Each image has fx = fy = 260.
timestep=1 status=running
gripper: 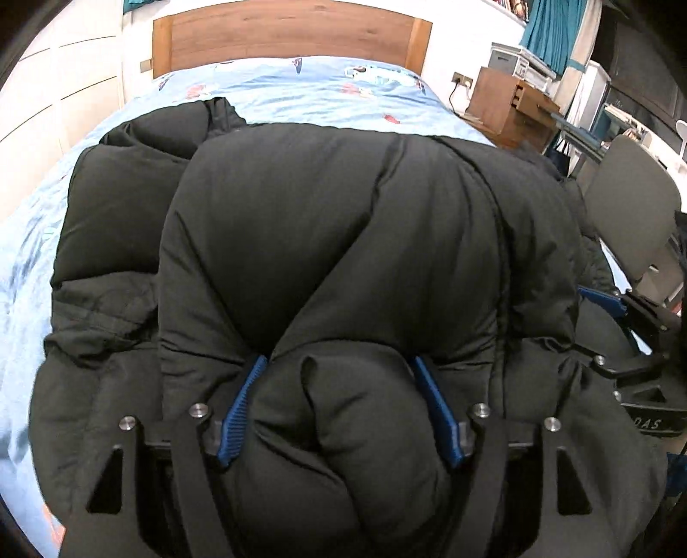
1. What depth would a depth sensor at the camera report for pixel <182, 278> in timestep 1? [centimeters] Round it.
9cm
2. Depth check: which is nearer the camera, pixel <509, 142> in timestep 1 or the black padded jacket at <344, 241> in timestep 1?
the black padded jacket at <344, 241> in timestep 1
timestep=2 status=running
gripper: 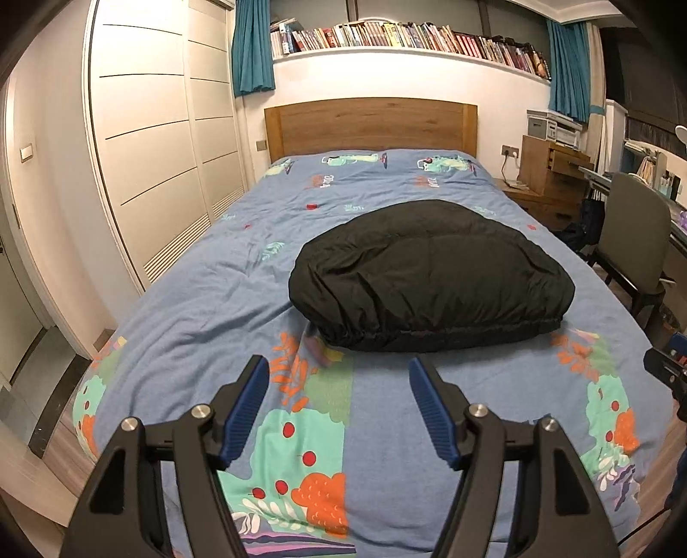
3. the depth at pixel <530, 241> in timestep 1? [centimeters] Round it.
9cm
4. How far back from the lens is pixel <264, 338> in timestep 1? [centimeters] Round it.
11cm
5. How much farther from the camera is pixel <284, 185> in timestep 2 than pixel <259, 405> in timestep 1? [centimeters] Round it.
119cm
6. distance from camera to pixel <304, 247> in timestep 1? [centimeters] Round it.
9cm
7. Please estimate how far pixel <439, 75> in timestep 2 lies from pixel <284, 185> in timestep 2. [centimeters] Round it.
142cm
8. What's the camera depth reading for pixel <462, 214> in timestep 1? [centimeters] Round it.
9cm
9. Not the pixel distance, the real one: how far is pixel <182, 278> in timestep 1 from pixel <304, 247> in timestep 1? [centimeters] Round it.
5cm
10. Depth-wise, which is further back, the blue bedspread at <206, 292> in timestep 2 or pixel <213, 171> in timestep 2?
pixel <213, 171> in timestep 2
